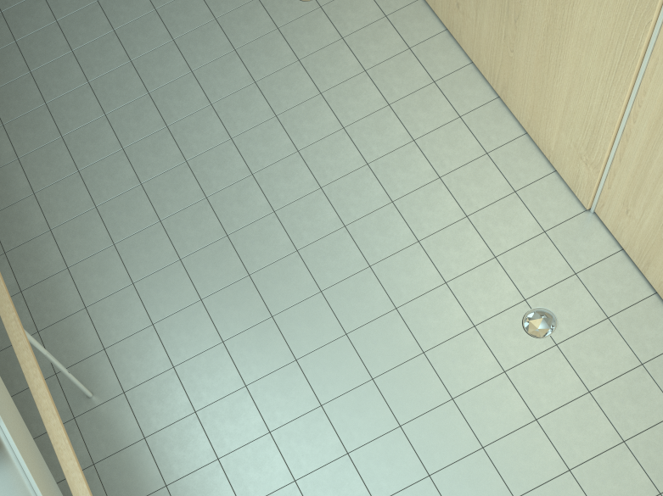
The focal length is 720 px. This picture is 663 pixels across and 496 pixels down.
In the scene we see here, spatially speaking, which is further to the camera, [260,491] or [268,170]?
[268,170]

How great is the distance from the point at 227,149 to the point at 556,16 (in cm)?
206

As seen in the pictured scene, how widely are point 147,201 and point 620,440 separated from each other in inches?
125

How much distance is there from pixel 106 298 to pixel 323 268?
1.34 meters

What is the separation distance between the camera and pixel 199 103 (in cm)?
527

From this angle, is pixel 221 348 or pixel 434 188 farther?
pixel 434 188

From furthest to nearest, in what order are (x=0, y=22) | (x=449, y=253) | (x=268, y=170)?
(x=0, y=22)
(x=268, y=170)
(x=449, y=253)

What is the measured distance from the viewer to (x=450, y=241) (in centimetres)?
445

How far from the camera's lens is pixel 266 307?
4349mm

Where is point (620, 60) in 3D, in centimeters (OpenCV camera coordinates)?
(131, -81, 374)

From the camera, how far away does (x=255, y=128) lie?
510 centimetres

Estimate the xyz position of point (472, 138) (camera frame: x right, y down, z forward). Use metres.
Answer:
(0.86, -0.63, 4.85)

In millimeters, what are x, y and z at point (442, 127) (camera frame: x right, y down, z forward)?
(684, -698, 4920)

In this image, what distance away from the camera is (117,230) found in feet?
15.7

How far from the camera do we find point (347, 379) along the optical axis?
159 inches

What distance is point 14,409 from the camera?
3075 millimetres

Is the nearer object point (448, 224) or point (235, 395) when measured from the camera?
point (235, 395)

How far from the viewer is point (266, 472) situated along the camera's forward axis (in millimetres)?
3765

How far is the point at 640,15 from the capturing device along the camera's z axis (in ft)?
11.5

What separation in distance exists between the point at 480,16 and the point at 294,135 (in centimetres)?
127

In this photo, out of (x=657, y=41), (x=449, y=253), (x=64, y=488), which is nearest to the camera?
(x=657, y=41)

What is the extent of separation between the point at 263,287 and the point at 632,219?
2.06 m

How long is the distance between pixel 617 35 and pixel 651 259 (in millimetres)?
1113
